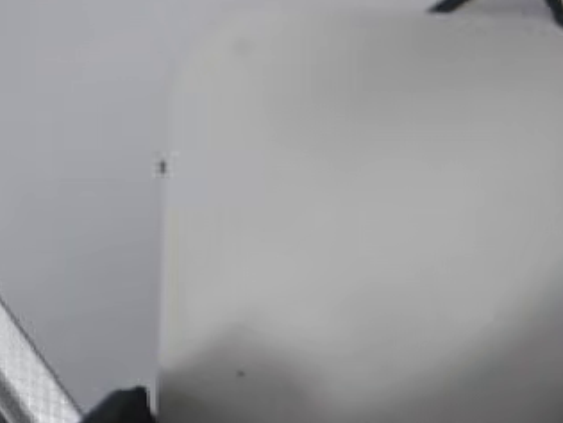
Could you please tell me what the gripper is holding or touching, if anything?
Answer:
Nothing that can be clearly seen
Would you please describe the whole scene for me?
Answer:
A plain, pale grey surface with a rounded corner fills most of the view, beside a slightly bluish-grey area on the left. There are a couple of tiny dark specks, and soft shadows fall across the lower part. Dark shapes show at the top right and bottom left edges, along with a light, textured strip in the lower left corner.
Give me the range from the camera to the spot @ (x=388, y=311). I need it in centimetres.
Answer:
Roughly 10.8 cm
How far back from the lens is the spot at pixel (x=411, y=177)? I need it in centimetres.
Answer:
Roughly 10.8 cm
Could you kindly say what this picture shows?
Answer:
The picture shows a blurry close view of a mostly bare, pale grey surface with a few dark specks and some dark shapes at its edges.
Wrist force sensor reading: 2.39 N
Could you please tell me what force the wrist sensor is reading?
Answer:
The wrist force sensor reads 2.39 N.
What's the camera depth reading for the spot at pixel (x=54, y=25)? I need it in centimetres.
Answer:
Roughly 25.1 cm
